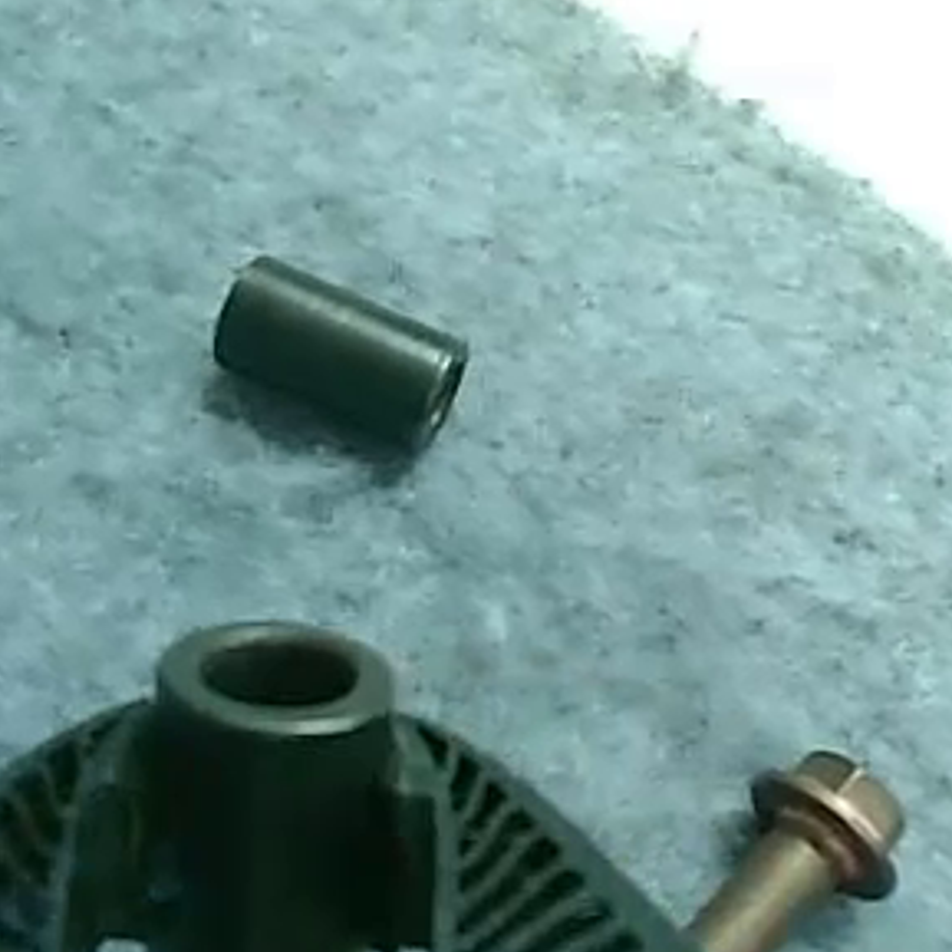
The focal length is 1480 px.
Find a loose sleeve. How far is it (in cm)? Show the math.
Position in the image: (337, 350)
Endpoints: (221, 308), (448, 404)
Apparent size = √((448 − 221)² + (404 − 308)²) = 246 px
True size ≈ 3.6 cm
Depth = focal length × true size ÷ apparent size = 1480 × 3.6 ÷ 246 = 21.7 cm
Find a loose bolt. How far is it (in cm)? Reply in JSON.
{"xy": [792, 858], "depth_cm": 18.5}
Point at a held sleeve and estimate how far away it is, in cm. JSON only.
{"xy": [268, 831], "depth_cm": 11.7}
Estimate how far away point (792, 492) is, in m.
0.22
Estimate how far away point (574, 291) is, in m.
0.24
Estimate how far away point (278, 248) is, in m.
0.24
